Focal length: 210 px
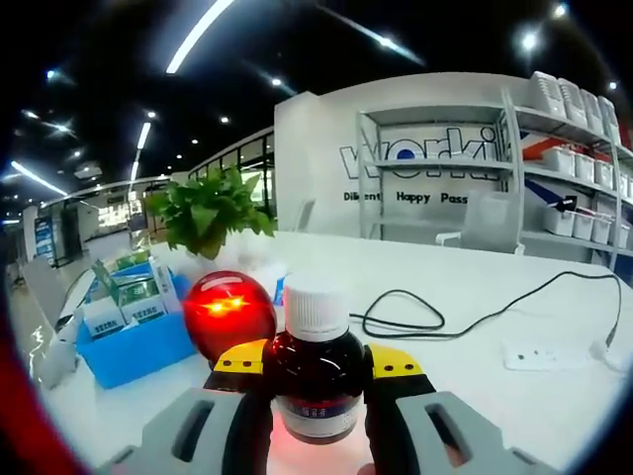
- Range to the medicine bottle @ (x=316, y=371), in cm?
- around 7.5cm
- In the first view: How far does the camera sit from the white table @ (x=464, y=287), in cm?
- around 39.1cm
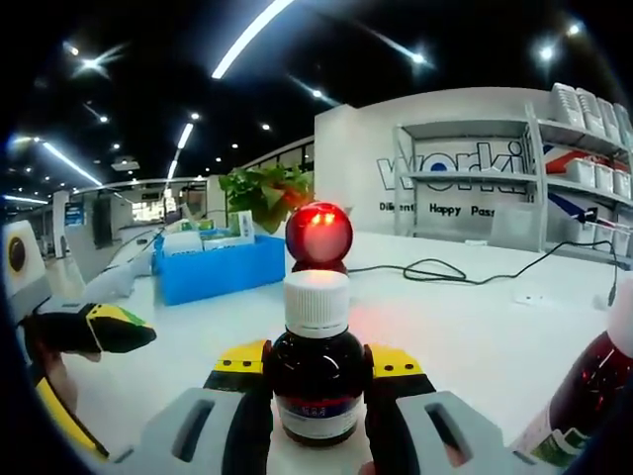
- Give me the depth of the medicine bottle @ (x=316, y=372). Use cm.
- around 7.4cm
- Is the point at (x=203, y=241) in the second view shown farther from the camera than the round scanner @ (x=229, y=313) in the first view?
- yes
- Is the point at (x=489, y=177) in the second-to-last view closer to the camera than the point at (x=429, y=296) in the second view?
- no
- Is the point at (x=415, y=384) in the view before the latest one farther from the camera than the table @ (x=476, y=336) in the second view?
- no
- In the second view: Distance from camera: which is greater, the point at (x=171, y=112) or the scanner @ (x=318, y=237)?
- the point at (x=171, y=112)
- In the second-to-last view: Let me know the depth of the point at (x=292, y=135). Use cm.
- around 277.8cm
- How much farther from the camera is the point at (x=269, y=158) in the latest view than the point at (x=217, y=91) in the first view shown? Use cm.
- 303.8cm
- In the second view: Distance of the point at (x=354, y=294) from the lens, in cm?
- around 31.1cm
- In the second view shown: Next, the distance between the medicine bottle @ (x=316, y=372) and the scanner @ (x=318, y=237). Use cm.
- around 19.9cm
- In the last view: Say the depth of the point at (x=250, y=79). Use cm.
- around 215.4cm
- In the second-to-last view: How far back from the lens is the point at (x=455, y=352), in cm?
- around 21.7cm
